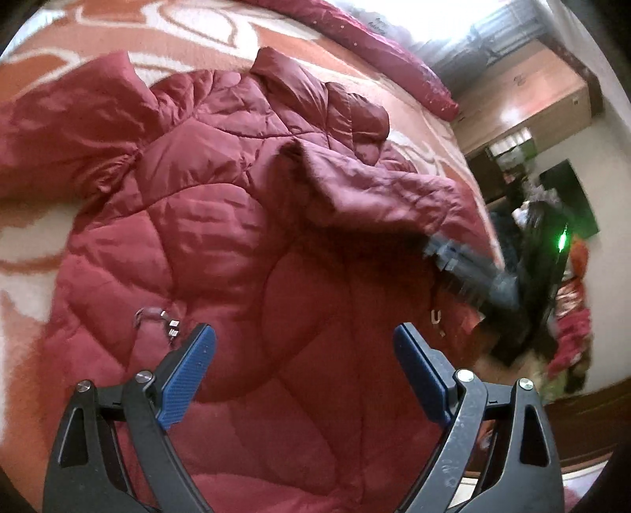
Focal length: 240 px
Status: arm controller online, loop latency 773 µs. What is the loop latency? 773 µs
Which of the two, the dark red quilted puffer jacket @ (221, 221) or the lifted sleeve @ (379, 190), is further from the camera? Depth comparison of the dark red quilted puffer jacket @ (221, 221) and the lifted sleeve @ (379, 190): the farther is the lifted sleeve.
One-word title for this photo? Jacket
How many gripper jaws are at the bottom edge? There are two gripper jaws.
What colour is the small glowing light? Green
